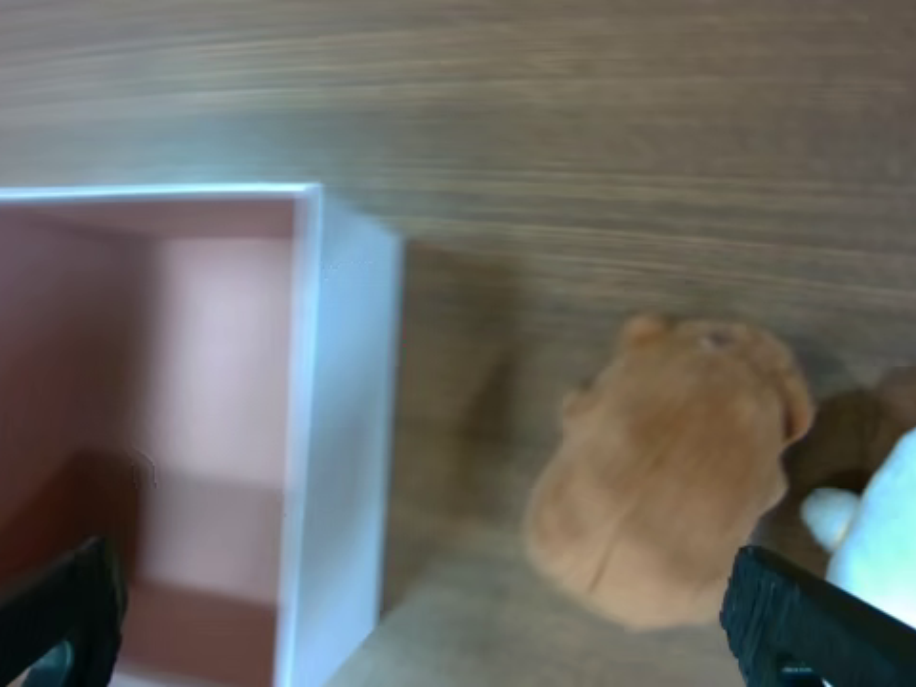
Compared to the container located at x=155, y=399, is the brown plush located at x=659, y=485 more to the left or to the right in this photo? Right.
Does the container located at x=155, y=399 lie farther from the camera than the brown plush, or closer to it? Farther.
